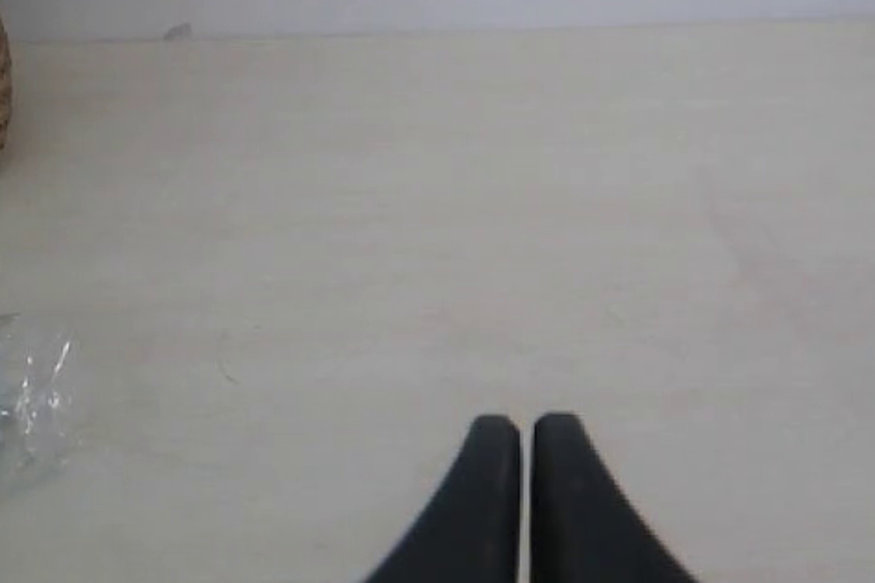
Q: Does the bottle located at <8, 359> lie on the left-hand or right-hand side of the gripper?
A: left
Q: From the camera, how far is the bottle located at <8, 359>?
A: 0.384 metres
